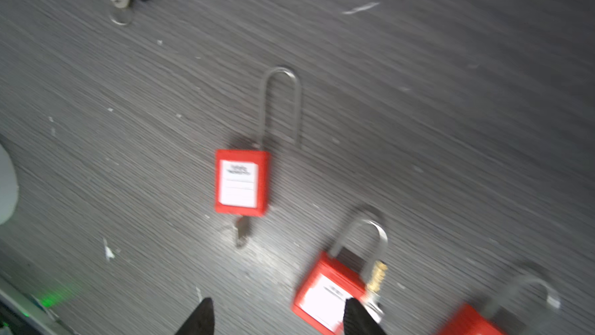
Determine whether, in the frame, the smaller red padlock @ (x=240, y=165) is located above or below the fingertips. above
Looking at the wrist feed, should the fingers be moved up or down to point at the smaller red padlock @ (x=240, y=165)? up
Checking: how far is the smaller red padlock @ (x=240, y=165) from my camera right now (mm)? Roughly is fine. approx. 165 millimetres
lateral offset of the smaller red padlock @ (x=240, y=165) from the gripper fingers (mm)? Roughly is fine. left by 28 millimetres
